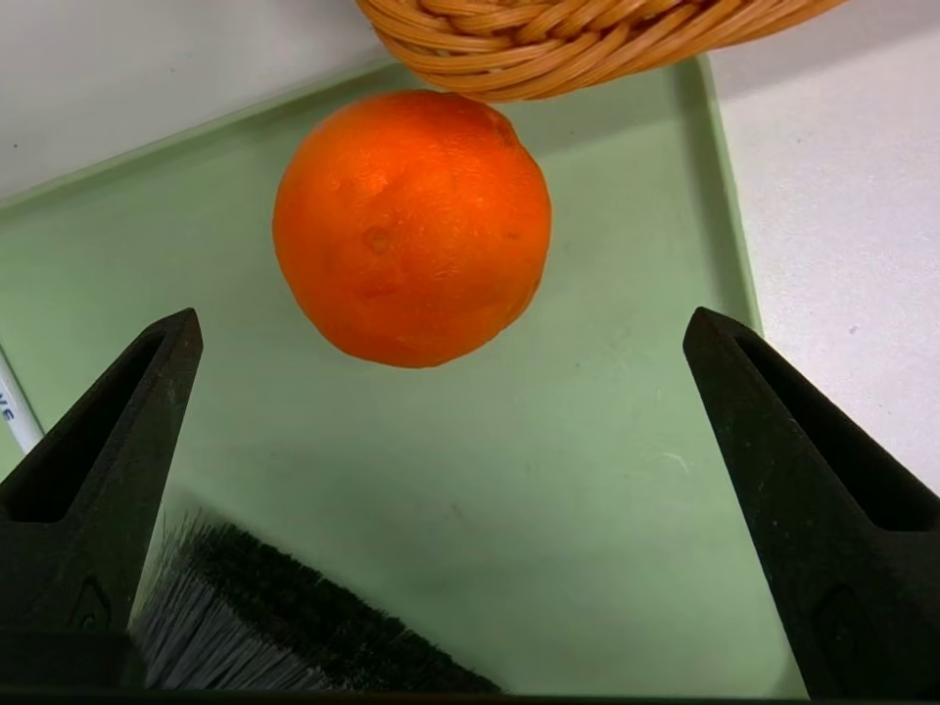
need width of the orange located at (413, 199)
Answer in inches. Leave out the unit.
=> 2.6
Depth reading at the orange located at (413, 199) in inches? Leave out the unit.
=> 5.5
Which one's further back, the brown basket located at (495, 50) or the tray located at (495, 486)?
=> tray
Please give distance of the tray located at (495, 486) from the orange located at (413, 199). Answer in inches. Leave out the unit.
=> 5.0
